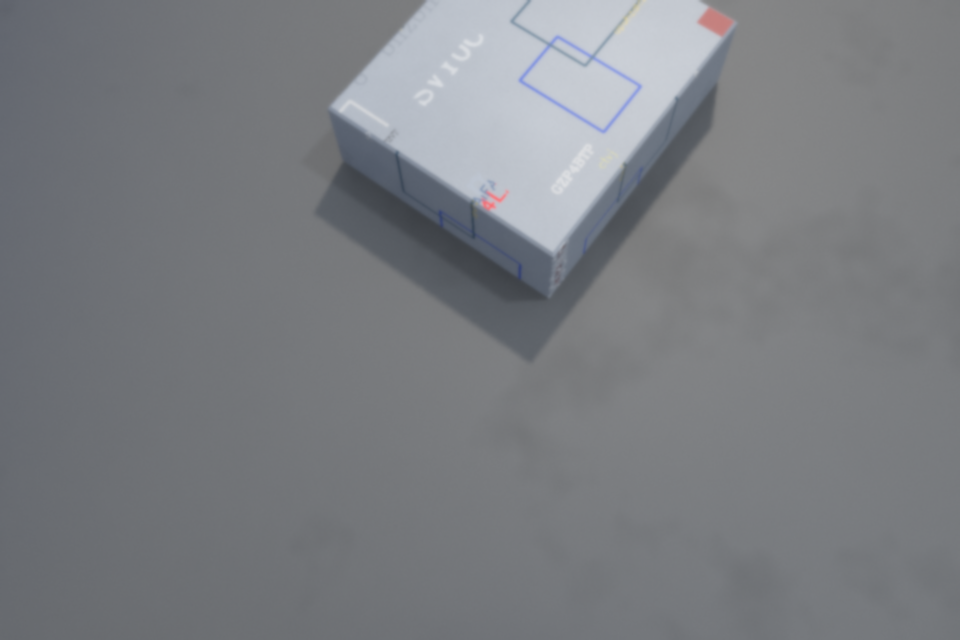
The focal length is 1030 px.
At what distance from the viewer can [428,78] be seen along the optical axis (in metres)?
0.270

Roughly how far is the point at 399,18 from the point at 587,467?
148 mm

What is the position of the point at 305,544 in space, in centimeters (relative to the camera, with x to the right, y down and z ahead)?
(-4.3, 5.6, 25.5)

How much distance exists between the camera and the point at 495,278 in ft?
0.919

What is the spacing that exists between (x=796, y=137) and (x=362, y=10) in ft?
0.441

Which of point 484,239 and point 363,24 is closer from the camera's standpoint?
point 484,239

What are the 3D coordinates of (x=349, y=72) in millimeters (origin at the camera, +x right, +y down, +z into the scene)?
(-39, -73, 305)

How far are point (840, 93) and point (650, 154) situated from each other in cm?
6.5

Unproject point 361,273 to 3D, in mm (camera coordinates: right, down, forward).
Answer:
(-32, -13, 281)

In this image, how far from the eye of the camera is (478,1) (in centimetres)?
27.9

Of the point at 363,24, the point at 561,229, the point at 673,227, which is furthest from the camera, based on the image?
the point at 363,24

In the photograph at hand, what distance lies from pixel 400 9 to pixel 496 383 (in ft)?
0.403

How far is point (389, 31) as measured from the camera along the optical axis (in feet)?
1.017

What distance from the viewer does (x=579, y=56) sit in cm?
27.2

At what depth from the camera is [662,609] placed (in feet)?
0.813

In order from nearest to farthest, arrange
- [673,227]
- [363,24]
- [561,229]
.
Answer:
[561,229], [673,227], [363,24]

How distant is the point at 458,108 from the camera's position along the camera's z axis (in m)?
0.267

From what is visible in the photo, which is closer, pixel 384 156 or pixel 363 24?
pixel 384 156

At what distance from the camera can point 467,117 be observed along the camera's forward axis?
10.47 inches

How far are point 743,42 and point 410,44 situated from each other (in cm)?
10.2

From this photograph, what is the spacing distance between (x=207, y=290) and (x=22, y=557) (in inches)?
3.22

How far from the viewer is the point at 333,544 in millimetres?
255
